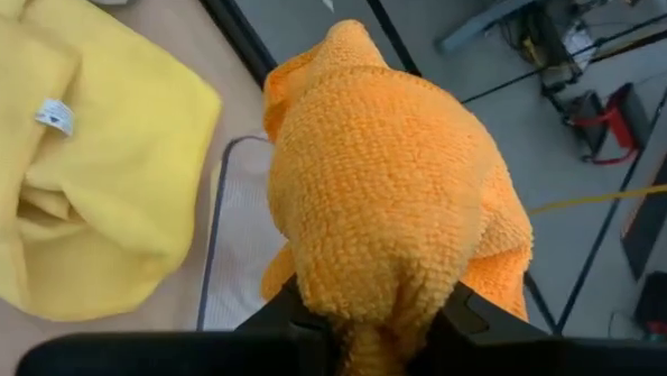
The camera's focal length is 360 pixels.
Need depth of pixel x=559, y=125 from the camera.
A) 178.6 inches
B) 94.1 inches
=> B) 94.1 inches
What is the distance between the camera and pixel x=293, y=71?
A) 5.0 inches
B) 1.0 inches
C) 3.0 inches
D) 1.8 inches
=> A) 5.0 inches
How far back from the lens is pixel x=213, y=283?
A) 12.2 inches
B) 24.2 inches
=> A) 12.2 inches
Pixel x=555, y=182 vs pixel x=390, y=345: how much deeper into the scene is the first?
A) 39.8 inches
B) 87.8 inches
C) 59.1 inches
D) 130.3 inches
=> B) 87.8 inches
Given 39 inches, is pixel x=636, y=143 nearer the camera than that?
A) No
B) Yes
=> A) No
What's the distance to pixel x=79, y=63 from the camera position?
A) 21.1 inches
B) 10.0 inches
=> B) 10.0 inches
